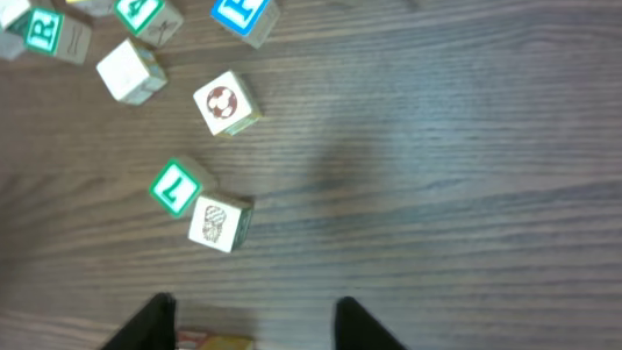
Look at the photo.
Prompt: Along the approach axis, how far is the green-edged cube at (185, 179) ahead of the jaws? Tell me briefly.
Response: About 15.1 cm, forward only.

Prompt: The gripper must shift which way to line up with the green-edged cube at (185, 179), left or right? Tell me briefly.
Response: My answer: left.

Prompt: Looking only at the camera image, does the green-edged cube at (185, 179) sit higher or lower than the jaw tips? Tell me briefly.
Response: In the camera image, the green-edged cube at (185, 179) appears higher than the jaw tips.

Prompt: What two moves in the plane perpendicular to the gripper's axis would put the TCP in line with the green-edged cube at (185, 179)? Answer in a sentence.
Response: Move the gripper 5.4 cm left and 3.3 cm down.

